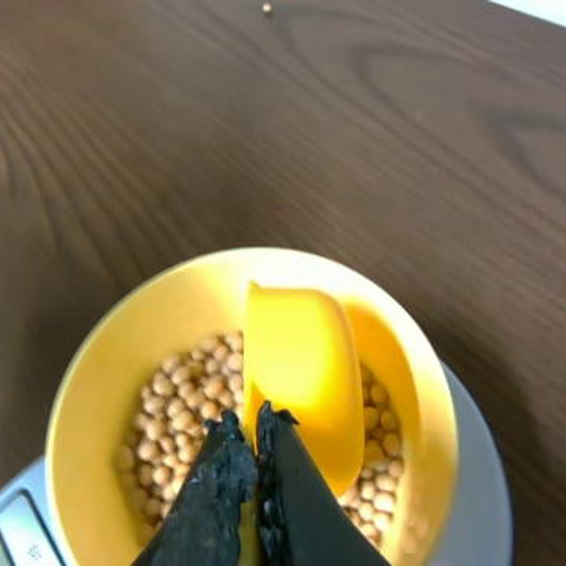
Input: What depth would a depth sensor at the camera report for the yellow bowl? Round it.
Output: approximately 7 in
